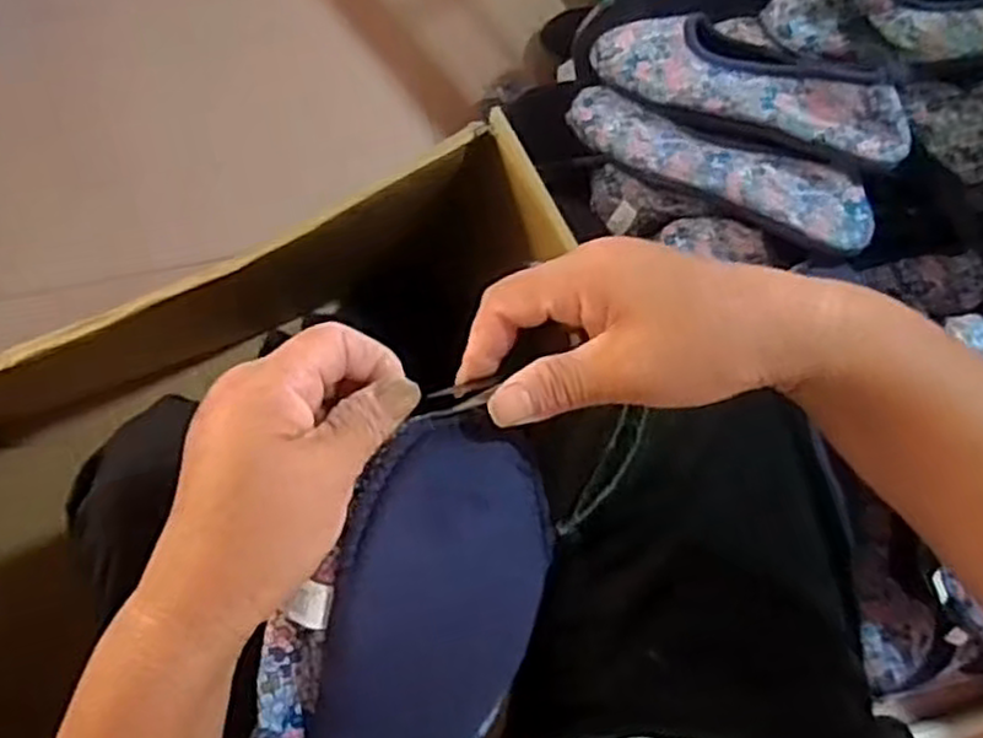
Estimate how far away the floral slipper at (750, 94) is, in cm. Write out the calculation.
Edge pixels: (596, 39), (912, 133)
Real size across the view ≈ 25.9 cm
Size in pixels = √((912 - 596)² + (133 - 39)²) = 330 px
Focal length ≈ 890 px
Distance = focal length · real size / size in pixels = 890 · 25.9 / 330 = 69.9 cm
